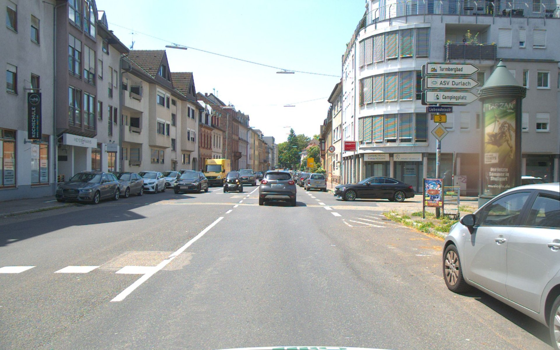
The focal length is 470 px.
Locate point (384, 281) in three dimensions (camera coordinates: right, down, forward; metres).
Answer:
(1.44, 1.49, 6.77)

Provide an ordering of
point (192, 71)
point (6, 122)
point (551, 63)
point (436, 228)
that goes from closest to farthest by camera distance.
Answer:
point (436, 228), point (6, 122), point (551, 63), point (192, 71)

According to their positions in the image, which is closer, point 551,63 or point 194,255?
point 194,255

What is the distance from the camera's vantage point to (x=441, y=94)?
15198 mm

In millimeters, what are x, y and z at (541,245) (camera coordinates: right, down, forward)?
(2345, 639, 4300)

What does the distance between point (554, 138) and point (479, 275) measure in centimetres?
3142

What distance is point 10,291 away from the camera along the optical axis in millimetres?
5803

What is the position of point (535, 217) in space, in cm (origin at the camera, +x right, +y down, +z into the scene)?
(250, 43, 469)

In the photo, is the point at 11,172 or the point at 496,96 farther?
the point at 11,172

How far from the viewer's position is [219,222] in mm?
13945

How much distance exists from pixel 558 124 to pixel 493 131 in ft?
63.4

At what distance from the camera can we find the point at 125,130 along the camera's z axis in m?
38.9

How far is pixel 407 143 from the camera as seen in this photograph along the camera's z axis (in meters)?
32.6

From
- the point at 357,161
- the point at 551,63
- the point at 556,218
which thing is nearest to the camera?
the point at 556,218

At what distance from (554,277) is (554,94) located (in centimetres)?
3299

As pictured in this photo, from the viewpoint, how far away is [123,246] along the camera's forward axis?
30.5ft

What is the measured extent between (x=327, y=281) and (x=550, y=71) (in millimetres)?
32086

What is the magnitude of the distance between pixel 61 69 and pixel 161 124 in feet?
73.3

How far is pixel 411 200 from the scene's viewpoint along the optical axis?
2658 cm

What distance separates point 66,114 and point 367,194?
17.6m

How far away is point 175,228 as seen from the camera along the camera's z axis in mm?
12133

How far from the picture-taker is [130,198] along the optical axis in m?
25.6

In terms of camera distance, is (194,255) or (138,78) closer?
(194,255)
